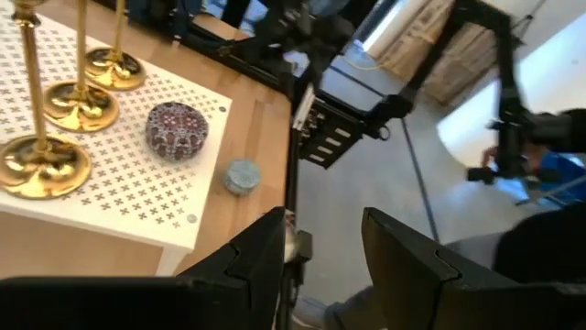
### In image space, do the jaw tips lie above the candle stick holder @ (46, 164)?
no

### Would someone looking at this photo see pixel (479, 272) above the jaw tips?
no

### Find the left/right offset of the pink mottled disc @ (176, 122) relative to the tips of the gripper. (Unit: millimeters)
137mm left

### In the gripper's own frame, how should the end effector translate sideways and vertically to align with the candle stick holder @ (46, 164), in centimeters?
22.3cm left, 2.7cm down

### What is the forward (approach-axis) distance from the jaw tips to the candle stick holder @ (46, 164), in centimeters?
~13.8cm

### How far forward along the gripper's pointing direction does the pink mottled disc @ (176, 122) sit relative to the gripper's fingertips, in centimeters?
~21.1cm

